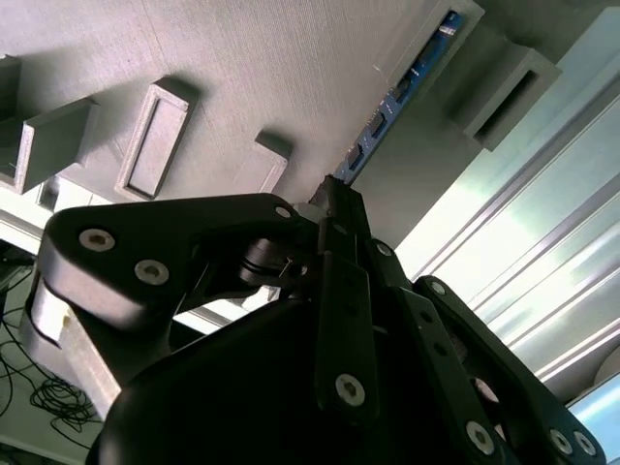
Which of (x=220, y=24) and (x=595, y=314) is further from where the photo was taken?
(x=595, y=314)

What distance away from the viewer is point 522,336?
23.6 centimetres

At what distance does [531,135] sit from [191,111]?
15.4cm

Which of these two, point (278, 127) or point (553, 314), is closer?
point (278, 127)

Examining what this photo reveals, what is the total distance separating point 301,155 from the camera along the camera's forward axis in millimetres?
179

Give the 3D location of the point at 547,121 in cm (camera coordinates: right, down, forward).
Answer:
(10.7, -4.8, 16.9)

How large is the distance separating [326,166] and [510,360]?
113 mm

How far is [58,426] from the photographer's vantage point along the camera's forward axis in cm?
167.2

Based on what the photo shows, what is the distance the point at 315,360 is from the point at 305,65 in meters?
0.13

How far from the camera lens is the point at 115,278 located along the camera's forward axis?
0.223ft

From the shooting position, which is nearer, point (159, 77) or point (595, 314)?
point (159, 77)

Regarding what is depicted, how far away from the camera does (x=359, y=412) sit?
0.06 meters

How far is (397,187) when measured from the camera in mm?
184

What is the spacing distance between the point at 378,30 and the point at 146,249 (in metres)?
0.12

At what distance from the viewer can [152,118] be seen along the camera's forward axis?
0.537 feet

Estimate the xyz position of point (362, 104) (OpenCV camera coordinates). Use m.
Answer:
(0.023, -0.054, 0.165)

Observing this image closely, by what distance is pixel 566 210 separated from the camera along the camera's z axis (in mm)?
191
